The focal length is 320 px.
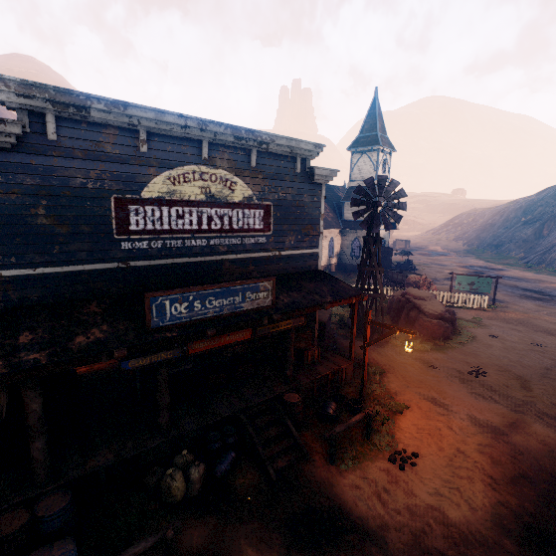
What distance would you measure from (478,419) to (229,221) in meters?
10.4

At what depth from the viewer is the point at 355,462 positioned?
859cm

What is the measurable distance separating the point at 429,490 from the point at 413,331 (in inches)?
158

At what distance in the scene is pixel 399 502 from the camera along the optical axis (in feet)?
24.4

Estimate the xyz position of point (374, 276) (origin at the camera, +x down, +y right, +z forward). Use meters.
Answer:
(-0.14, 5.33, 17.65)

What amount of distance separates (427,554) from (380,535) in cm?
88

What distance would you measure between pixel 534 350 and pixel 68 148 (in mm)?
20850

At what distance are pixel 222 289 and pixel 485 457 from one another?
858 centimetres

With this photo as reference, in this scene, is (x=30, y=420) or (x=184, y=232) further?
(x=184, y=232)

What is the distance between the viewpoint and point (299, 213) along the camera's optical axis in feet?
38.6

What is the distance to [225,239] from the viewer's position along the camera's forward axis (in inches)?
395

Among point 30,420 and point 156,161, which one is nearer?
point 30,420

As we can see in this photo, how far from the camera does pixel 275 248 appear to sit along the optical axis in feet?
37.1

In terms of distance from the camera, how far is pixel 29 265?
279 inches

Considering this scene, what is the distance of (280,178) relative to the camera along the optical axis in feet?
35.9

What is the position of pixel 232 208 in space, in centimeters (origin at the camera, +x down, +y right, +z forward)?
(-221, -145, 998)

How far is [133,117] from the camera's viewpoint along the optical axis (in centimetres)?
766

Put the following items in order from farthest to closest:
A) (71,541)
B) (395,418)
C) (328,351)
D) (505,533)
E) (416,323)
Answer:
(416,323) → (328,351) → (395,418) → (505,533) → (71,541)

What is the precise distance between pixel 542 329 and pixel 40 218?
24789 millimetres

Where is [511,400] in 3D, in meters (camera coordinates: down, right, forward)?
(4.42, 8.49, 11.68)

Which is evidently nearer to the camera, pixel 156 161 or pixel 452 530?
pixel 452 530

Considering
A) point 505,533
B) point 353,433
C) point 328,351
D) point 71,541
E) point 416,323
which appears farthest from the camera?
point 416,323

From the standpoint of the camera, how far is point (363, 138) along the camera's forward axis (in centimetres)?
3393
